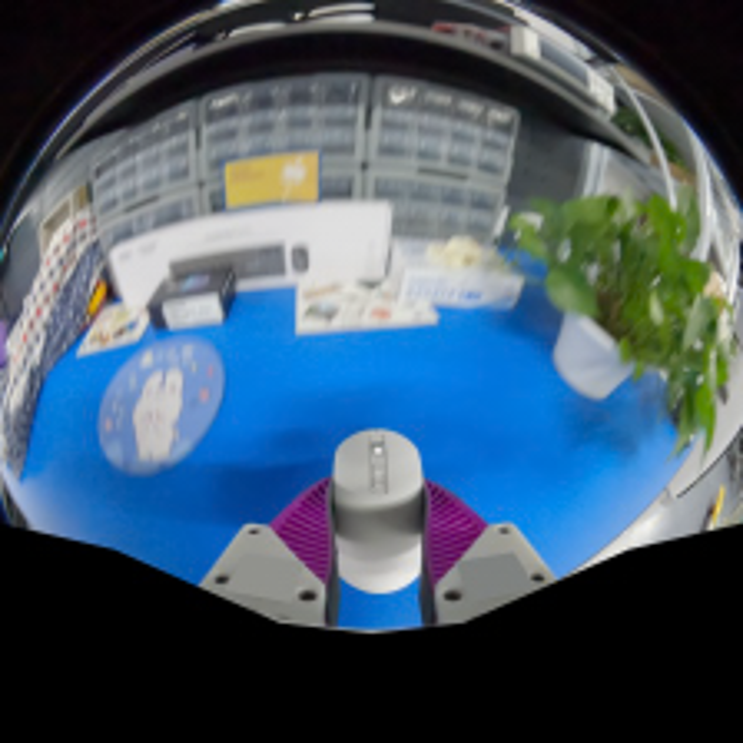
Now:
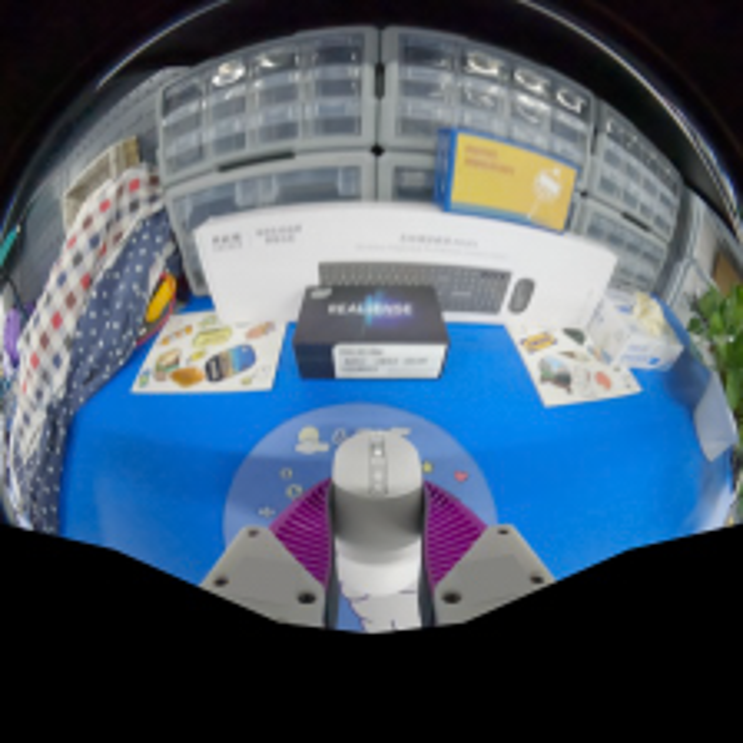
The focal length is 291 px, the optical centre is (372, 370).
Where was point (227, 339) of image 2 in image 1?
[127, 317]
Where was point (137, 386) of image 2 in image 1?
[80, 351]
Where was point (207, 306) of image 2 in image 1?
[121, 300]
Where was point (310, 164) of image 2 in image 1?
[167, 201]
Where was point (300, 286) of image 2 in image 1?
[161, 278]
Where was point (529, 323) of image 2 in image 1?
[316, 278]
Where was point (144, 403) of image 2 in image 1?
[82, 358]
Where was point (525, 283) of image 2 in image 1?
[299, 248]
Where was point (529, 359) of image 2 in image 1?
[302, 303]
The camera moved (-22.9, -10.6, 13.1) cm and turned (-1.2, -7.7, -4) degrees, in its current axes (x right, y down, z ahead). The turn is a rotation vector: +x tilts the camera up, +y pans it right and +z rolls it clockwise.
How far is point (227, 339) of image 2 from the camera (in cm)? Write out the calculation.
In image 1: (127, 317)
Lens distortion: too large to triangulate
Depth: about 33.0 cm
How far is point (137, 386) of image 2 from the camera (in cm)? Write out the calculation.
In image 1: (80, 351)
Lens distortion: too large to triangulate
Depth: about 27.7 cm
